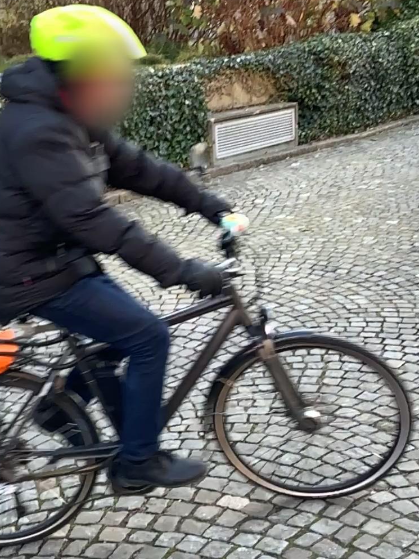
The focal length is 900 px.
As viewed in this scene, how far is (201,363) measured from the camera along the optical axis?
3.03 metres

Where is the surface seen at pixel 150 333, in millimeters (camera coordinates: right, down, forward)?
(-182, 166, 2762)

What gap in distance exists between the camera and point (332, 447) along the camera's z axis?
12.2ft

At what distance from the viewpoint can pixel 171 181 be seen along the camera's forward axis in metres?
3.06

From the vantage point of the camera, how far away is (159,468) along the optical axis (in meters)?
2.98

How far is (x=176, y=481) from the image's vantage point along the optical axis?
2.97 meters

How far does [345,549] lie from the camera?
2968mm

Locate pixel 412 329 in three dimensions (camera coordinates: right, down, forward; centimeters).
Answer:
(111, 27, 498)

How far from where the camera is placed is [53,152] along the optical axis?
97.1 inches

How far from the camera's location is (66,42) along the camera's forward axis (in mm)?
2413

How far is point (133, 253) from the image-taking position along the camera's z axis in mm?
2560

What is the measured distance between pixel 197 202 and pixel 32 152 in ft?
2.39

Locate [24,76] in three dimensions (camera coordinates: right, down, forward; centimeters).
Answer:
(-52, -57, 248)
